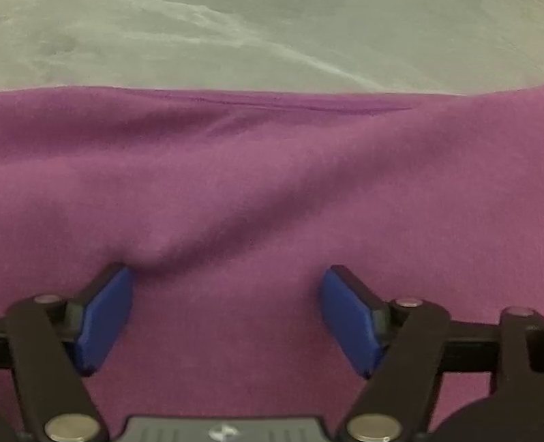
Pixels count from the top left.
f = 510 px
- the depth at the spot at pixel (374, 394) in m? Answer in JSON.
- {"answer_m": 0.076}
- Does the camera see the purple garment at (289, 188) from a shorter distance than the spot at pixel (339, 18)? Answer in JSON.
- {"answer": true}
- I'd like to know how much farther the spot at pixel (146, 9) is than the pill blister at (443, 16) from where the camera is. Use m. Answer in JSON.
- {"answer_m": null}
